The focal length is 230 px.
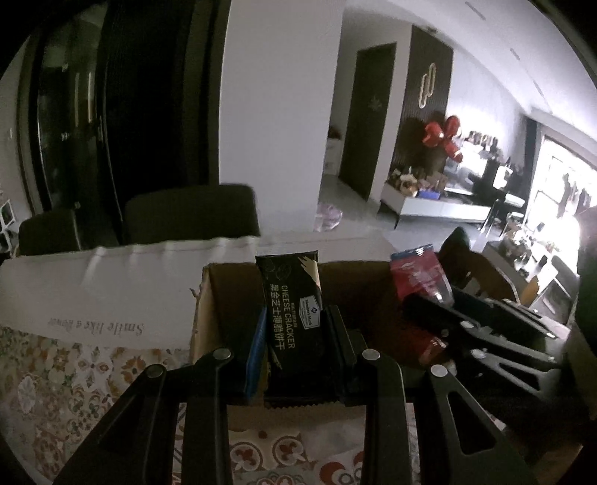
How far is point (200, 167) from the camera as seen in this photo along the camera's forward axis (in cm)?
121.5

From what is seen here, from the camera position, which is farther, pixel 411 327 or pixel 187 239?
pixel 187 239

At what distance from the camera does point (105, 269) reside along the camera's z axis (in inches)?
15.61

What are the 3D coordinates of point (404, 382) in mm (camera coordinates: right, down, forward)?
(39, 46, 66)

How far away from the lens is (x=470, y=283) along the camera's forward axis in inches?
19.83

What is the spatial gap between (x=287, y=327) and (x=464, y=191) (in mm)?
3545

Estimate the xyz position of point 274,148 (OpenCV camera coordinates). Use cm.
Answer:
(-11.5, -57.1, 114.7)

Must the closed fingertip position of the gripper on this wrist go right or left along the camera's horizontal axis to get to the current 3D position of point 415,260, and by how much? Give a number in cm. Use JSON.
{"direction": "right", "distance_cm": 8.0}

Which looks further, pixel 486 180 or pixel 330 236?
pixel 486 180

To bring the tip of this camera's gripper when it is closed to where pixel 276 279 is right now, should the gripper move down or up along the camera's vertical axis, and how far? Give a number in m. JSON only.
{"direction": "up", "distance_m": 0.020}

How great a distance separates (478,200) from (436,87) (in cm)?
178.3

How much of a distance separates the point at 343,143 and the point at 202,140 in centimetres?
254.8

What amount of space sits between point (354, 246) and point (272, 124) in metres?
0.870

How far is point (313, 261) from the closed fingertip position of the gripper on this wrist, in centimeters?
3.3

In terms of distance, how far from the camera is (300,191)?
135.5 cm

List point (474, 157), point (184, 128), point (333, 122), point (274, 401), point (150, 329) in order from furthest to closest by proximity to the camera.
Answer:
1. point (333, 122)
2. point (474, 157)
3. point (184, 128)
4. point (150, 329)
5. point (274, 401)

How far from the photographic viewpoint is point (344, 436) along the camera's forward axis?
218mm

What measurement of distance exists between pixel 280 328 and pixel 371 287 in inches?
7.71

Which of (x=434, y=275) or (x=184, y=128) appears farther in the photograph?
(x=184, y=128)

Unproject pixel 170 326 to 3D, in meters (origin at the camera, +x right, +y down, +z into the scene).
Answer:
(-0.207, 0.119, 0.325)

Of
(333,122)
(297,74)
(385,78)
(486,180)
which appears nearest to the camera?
(297,74)

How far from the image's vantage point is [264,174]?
4.020ft

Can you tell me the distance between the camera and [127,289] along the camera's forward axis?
0.368 m

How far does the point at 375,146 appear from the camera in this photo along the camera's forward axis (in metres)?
2.425

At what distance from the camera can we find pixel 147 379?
0.061 metres

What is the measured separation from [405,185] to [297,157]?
1.351 meters

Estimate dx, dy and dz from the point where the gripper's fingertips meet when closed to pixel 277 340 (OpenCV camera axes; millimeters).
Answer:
(-9, 9, -20)
